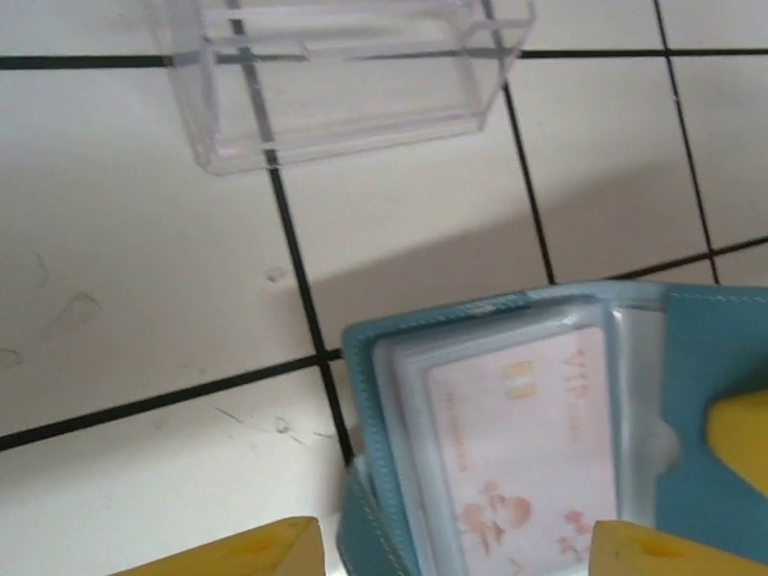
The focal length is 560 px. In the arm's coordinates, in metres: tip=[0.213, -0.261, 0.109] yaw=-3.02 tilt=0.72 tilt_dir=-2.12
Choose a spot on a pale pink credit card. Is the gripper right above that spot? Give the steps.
Pale pink credit card: at (523, 417)
Where the gripper would land: (308, 469)
Offset right in the image ≈ 0.053 m
Offset up in the image ≈ 0.018 m
Image right, in the arm's axes = (cos(yaw), sin(yaw)) = (cos(-3.02), sin(-3.02)) = (-0.993, -0.121)
Image up, in the arm's axes = (-sin(yaw), cos(yaw)) = (0.121, -0.993)
Move = offset right × image right + offset up × image up = 0.053 × (-0.993, -0.121) + 0.018 × (0.121, -0.993) = (-0.050, -0.024) m
Goal = tip + move = (0.213, -0.261) + (-0.050, -0.024) = (0.163, -0.285) m
Distance to move = √((-0.050)² + (-0.024)²) = 0.055 m
Lined up (within 0.02 m)? 0.055 ≥ 0.02, so no
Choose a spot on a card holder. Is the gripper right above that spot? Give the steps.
Card holder: at (412, 511)
Where the gripper would land: (308, 469)
Offset right in the image ≈ 0.027 m
Offset up in the image ≈ -0.012 m
Image right, in the arm's axes = (cos(yaw), sin(yaw)) = (cos(-3.02), sin(-3.02)) = (-0.993, -0.121)
Image up, in the arm's axes = (-sin(yaw), cos(yaw)) = (0.121, -0.993)
Move = offset right × image right + offset up × image up = 0.027 × (-0.993, -0.121) + (-0.012) × (0.121, -0.993) = (-0.028, 0.009) m
Goal = tip + move = (0.213, -0.261) + (-0.028, 0.009) = (0.185, -0.252) m
Distance to move = √((-0.028)² + 0.009²) = 0.029 m
Lined up (within 0.02 m)? 0.029 ≥ 0.02, so no
